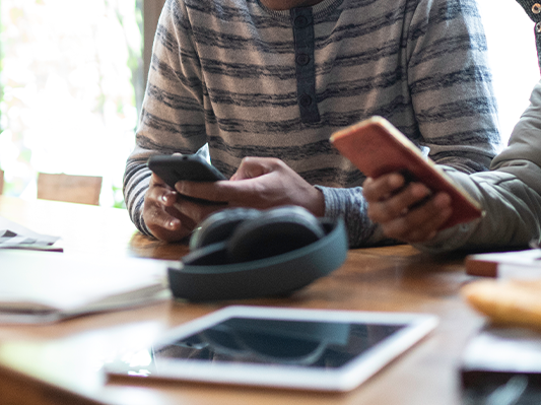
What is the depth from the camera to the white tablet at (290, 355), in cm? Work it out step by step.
Edges: (105, 369), (437, 319)
Real size across the line of sight ≈ 21.9 cm
Size in pixels = √((437 - 105)² + (369 - 319)²) = 336 px
Focal length ≈ 820 px
Distance = focal length × real size / size in pixels = 820 × 21.9 / 336 = 53.4 cm
